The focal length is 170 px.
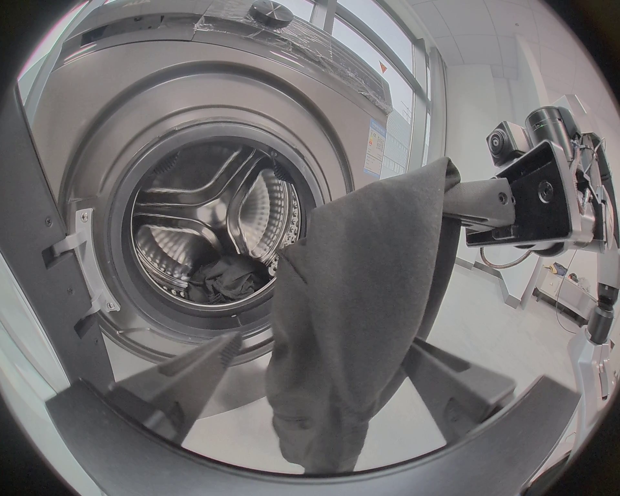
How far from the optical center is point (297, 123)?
0.199 m

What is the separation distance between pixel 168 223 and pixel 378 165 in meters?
0.531

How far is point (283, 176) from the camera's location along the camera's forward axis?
264 mm

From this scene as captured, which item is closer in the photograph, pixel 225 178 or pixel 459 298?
pixel 225 178

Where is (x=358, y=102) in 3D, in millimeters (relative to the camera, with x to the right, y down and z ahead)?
(84, -252, 228)

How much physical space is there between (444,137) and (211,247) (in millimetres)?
2549

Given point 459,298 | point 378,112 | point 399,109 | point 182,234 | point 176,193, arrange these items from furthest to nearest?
point 399,109, point 459,298, point 182,234, point 176,193, point 378,112

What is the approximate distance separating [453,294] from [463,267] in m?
0.983

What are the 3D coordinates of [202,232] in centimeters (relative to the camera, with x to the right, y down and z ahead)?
(-29.5, -4.1, 41.6)

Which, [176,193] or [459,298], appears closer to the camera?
[176,193]

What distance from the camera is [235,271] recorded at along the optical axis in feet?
1.189

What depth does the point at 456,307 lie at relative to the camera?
891 millimetres

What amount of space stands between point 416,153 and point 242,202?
6.453 feet

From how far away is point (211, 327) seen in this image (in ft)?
0.806

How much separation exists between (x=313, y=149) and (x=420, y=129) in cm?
209.0

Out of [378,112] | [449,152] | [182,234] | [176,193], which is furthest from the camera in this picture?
[449,152]

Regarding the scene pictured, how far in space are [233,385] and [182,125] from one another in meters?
0.467

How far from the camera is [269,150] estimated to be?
200mm

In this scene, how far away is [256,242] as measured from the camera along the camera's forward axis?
52.5 cm

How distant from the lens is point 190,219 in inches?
15.19

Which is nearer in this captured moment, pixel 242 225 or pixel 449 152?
pixel 242 225

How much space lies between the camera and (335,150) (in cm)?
24.7

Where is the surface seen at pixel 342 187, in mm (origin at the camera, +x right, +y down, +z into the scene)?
(58, -106, 285)
